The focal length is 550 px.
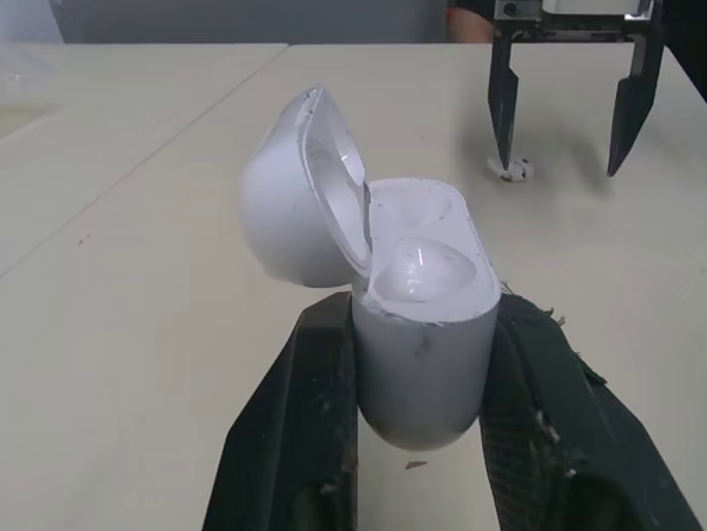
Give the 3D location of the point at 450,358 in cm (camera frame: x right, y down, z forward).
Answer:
(1.3, 1.2, 7.3)

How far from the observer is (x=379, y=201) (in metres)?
0.101

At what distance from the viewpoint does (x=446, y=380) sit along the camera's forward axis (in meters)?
0.074

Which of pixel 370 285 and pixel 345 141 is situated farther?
pixel 345 141

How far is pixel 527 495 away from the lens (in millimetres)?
65

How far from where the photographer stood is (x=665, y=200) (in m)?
0.309

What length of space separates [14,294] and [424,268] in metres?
0.273

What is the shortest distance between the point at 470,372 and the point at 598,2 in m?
0.207

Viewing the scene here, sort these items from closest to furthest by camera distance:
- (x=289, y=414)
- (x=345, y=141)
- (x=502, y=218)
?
(x=289, y=414)
(x=345, y=141)
(x=502, y=218)

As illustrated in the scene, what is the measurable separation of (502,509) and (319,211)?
0.048 m

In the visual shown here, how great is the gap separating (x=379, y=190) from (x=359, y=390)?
1.61 inches

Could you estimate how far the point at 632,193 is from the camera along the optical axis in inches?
12.43

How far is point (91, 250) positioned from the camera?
30.8cm

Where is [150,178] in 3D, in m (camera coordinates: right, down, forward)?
(-0.139, -0.060, 0.378)

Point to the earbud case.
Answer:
[419, 380]

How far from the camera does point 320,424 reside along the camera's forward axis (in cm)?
6.2

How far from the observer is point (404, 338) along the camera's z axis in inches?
2.80

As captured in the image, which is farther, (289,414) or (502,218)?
(502,218)
